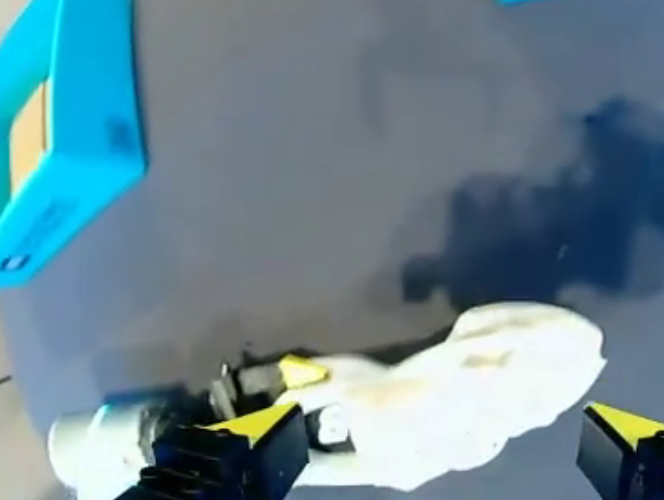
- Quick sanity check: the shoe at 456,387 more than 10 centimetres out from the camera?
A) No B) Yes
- B)
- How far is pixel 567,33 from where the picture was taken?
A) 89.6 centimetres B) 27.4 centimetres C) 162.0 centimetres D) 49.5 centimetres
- B)
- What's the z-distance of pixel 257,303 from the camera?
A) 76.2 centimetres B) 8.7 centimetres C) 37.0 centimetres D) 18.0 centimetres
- C)
